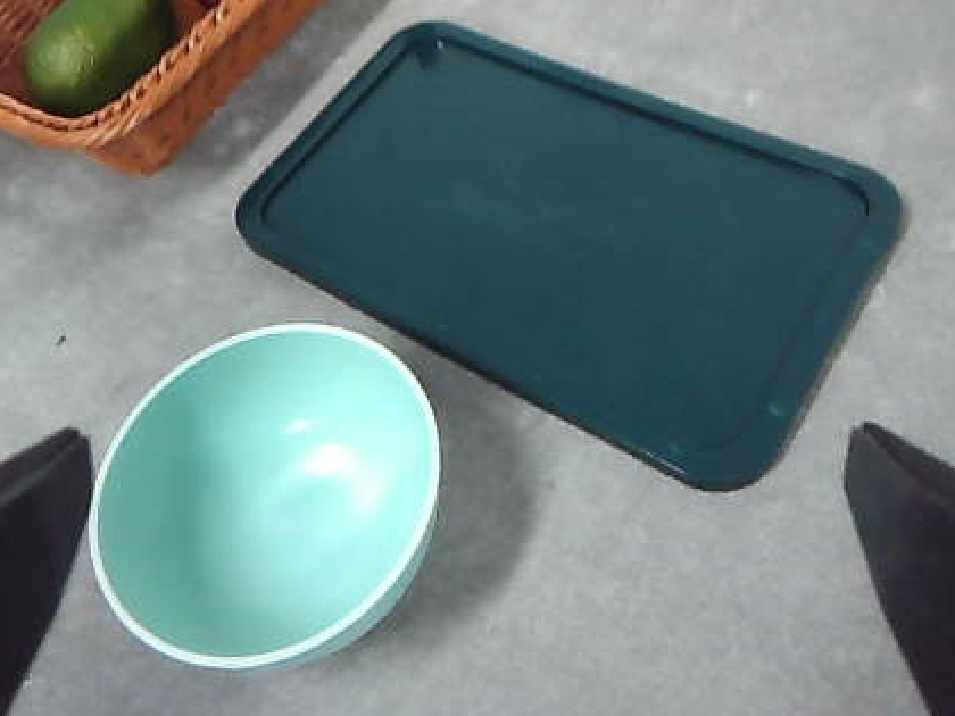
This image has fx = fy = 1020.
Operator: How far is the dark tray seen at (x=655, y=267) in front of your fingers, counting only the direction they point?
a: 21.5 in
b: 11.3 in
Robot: b
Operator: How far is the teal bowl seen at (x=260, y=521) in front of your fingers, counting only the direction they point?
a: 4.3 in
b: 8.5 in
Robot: b
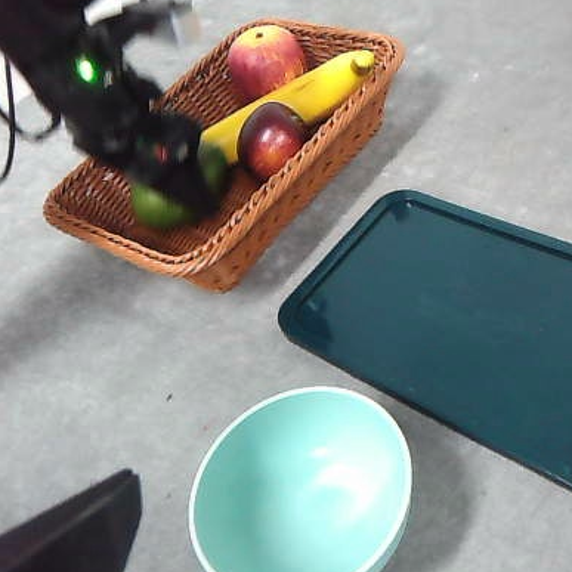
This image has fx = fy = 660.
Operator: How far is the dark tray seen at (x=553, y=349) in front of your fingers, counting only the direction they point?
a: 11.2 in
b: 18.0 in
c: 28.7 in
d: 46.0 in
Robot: a
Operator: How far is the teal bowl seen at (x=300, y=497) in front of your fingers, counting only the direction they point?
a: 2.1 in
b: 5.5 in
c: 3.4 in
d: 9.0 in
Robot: d
